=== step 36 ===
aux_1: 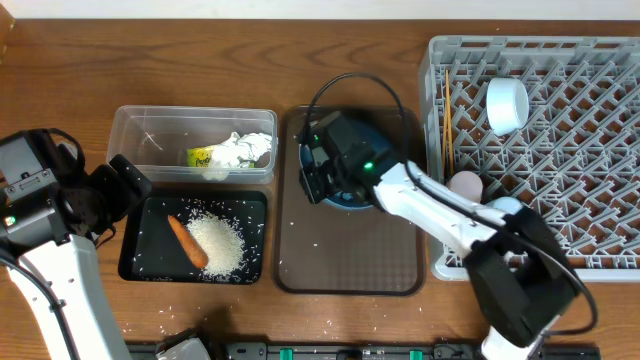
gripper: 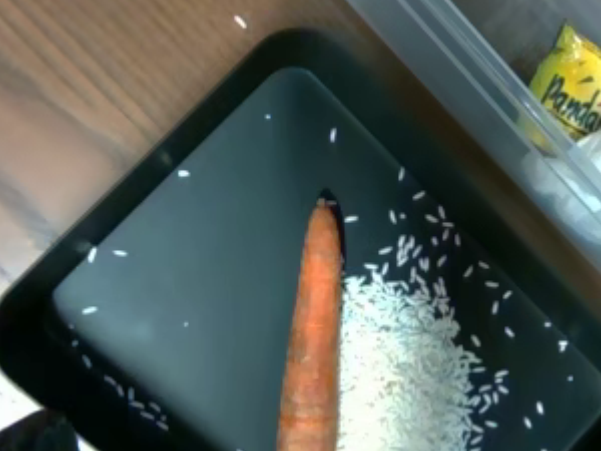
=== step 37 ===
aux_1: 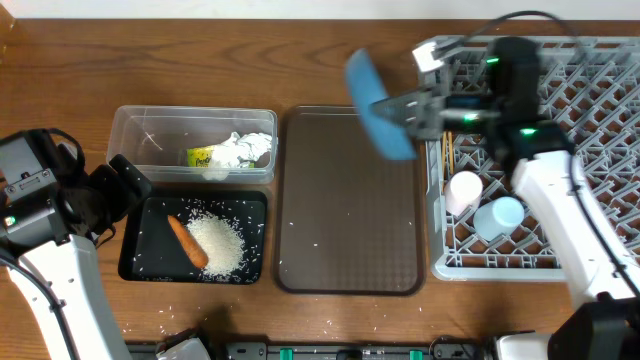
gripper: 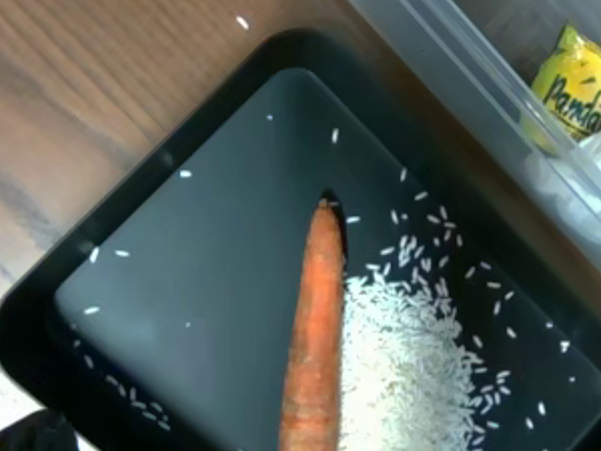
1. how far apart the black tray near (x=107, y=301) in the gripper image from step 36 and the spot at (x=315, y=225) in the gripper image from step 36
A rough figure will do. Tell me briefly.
My estimate is 100 mm.
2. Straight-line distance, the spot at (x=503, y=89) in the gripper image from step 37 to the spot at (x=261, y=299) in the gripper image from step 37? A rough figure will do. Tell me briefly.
I'd say 151 mm.
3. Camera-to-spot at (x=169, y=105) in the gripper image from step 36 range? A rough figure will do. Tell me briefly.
Roughly 302 mm from the viewpoint.
